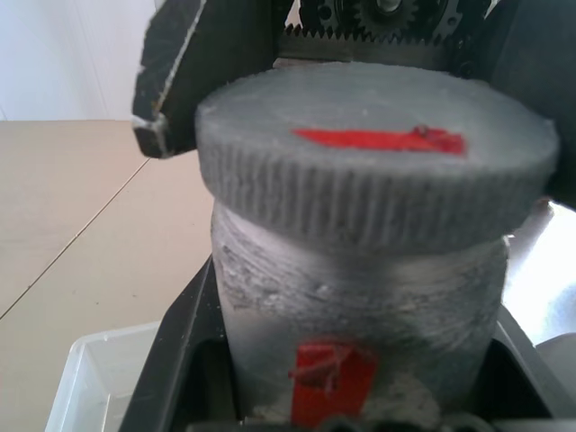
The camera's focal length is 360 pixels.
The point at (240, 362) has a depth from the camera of 6 cm.
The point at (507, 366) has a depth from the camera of 6 cm.
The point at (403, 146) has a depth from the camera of 5 cm.
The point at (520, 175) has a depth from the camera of 5 cm.
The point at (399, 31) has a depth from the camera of 9 cm.
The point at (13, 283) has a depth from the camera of 31 cm.
